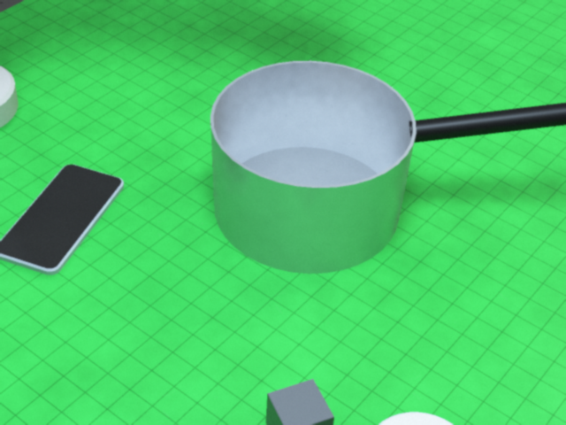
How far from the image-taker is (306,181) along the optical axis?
1.075m

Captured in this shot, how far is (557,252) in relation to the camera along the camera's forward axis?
3.337 feet

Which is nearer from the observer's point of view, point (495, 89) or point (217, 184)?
point (217, 184)

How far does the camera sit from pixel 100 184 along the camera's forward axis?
1052mm

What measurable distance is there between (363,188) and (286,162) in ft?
0.647

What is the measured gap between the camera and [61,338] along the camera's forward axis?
0.909 meters

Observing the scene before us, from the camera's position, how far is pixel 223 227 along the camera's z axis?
1009 millimetres

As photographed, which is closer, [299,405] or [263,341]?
[299,405]

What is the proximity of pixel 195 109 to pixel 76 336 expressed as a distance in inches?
14.04

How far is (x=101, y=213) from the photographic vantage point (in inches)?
40.27

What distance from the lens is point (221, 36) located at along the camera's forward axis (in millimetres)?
1281

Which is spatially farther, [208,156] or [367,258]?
[208,156]

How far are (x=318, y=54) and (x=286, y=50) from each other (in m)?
0.042

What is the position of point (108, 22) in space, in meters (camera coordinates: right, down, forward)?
(-0.226, -0.245, 1.294)

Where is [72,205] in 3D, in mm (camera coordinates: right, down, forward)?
(-216, -7, 1027)

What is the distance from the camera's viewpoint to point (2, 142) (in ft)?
3.636

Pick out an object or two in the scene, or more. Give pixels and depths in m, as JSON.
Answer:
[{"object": "phone", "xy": [59, 219], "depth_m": 1.011}]

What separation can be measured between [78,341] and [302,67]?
1.201 ft
